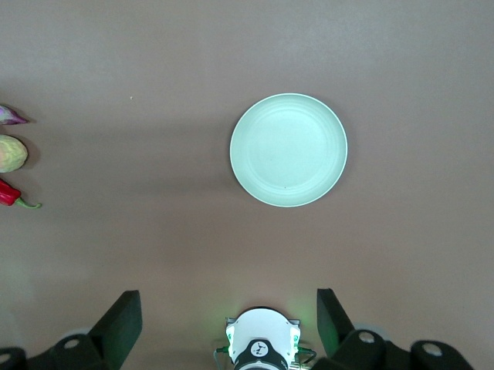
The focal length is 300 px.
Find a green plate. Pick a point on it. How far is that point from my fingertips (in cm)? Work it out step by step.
Where the fingertips would meet: at (229, 294), depth ≈ 16.4 cm
Green plate: at (289, 146), depth ≈ 59.1 cm
Ahead = object depth − fingertip depth = 59.1 − 16.4 = 42.7 cm
Right of the fingertips ≈ 9.0 cm
Down from the fingertips ≈ -13.8 cm
Straight-line distance = √(ahead² + right² + down²) = √(42.7² + 9.0² + (-13.8)²) = 45.8 cm
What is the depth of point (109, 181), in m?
0.654
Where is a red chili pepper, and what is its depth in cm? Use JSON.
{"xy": [9, 194], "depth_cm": 66.5}
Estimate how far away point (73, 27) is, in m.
0.548
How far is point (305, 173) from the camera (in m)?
0.606
